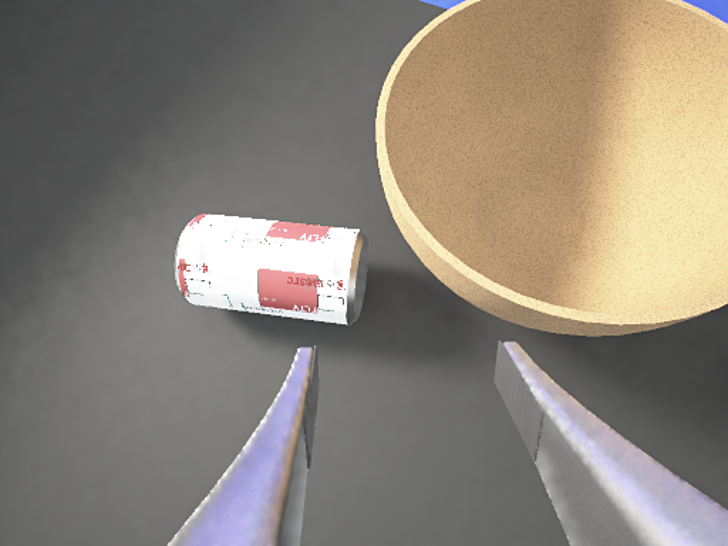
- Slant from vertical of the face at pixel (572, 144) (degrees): 53
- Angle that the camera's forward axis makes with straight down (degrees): 22
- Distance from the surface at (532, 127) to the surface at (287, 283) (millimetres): 235
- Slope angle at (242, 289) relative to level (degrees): 51
